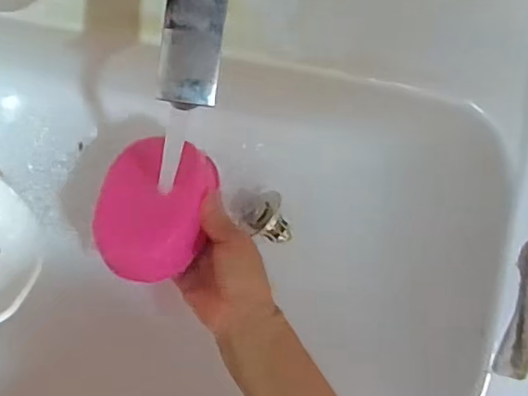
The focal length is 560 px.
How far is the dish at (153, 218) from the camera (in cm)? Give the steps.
Edge pixels: (155, 136), (155, 283)
Physical span ≈ 13.0 cm
Span in the image = 283 - 136 = 147 px
Distance = focal length × physical span / span in the image = 560 × 13.0 / 147 = 49.5 cm
